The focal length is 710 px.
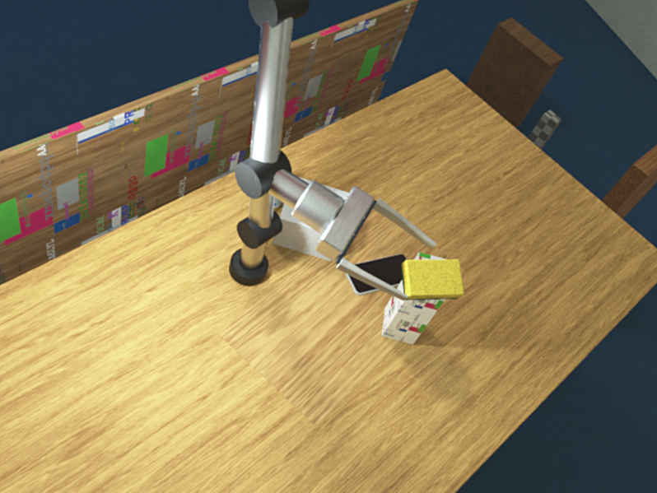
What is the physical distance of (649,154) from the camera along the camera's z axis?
88.26 inches

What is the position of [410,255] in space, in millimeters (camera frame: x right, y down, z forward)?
(186, 21, 1604)

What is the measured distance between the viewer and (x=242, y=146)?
6.357ft

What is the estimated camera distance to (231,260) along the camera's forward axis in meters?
1.434

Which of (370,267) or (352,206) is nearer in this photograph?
(352,206)

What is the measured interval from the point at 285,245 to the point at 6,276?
2.140 feet

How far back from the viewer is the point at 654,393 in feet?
8.703

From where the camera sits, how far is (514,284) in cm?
163.2

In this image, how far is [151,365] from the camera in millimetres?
1293

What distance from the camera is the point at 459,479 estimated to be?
1313 mm

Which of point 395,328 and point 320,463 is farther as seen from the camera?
point 395,328

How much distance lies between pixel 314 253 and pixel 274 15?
63.7 centimetres

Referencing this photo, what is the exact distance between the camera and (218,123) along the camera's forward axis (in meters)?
1.773

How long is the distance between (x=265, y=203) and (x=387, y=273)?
38.7cm

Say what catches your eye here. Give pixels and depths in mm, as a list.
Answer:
- sponge (432, 279): 1081 mm

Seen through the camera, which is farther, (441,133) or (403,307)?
(441,133)

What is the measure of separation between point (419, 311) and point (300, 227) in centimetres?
30.3

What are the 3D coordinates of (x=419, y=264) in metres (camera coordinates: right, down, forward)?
(0.139, 0.028, 1.084)
